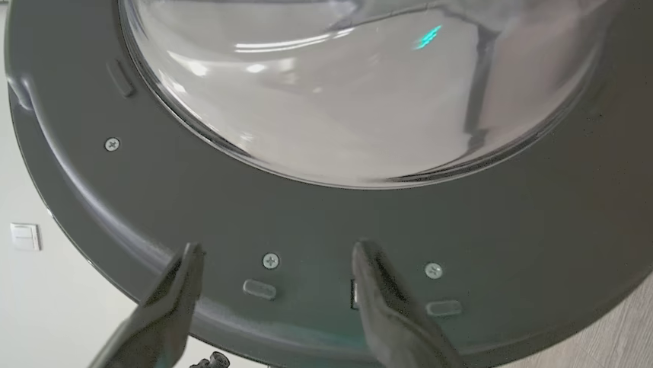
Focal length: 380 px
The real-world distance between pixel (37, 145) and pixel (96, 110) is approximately 0.03m.
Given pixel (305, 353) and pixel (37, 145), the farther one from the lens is pixel (37, 145).
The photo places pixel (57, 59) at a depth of 0.17m.
